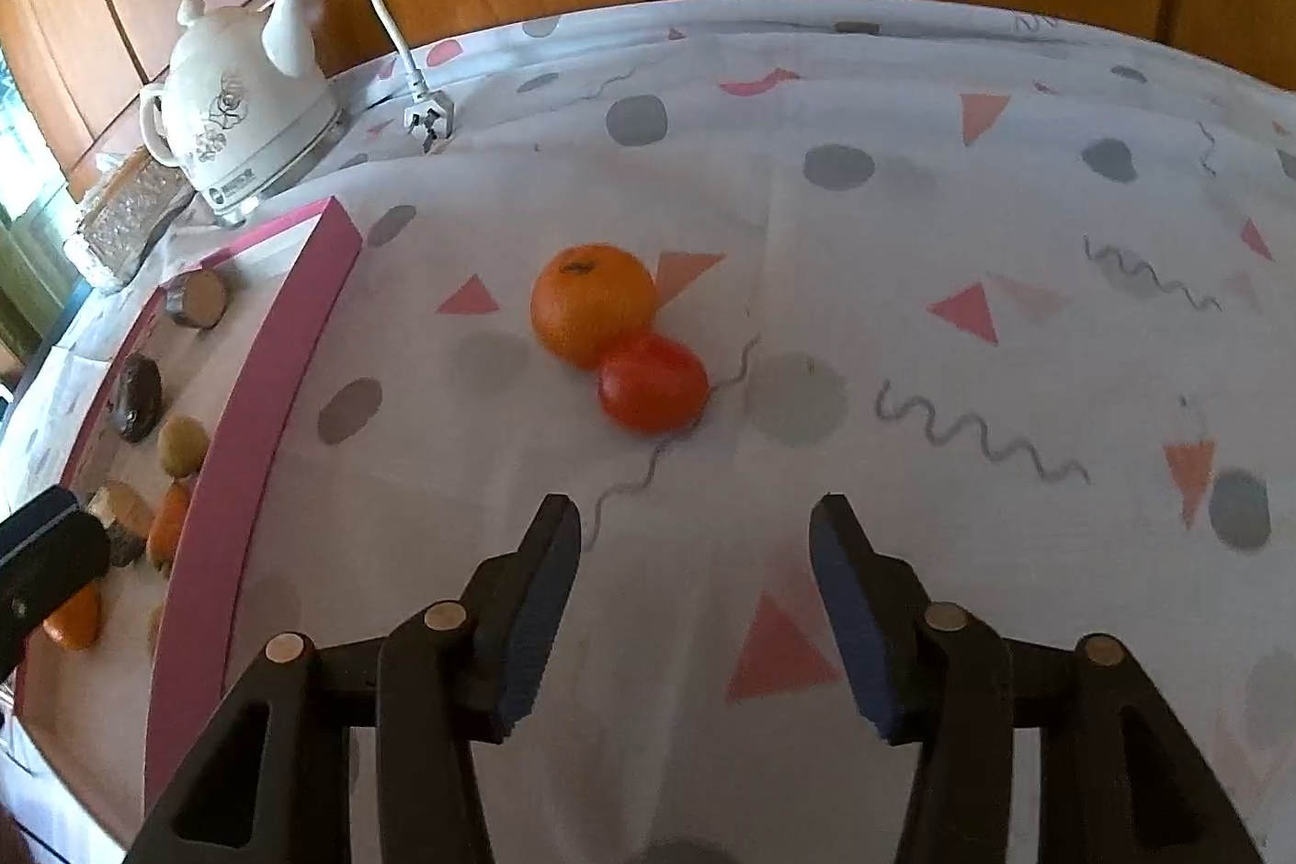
(1) I'm wondering whether the orange @ column 596, row 297 is less wide than 80 millimetres.
Solution: Yes.
(2) I'm wondering whether the small red tomato is less wide than 20 millimetres.
Solution: No.
(3) the depth at the patterned cloth? Answer in mm. A rough figure will do. Write numbers in words.
Solution: One hundred fifty millimetres.
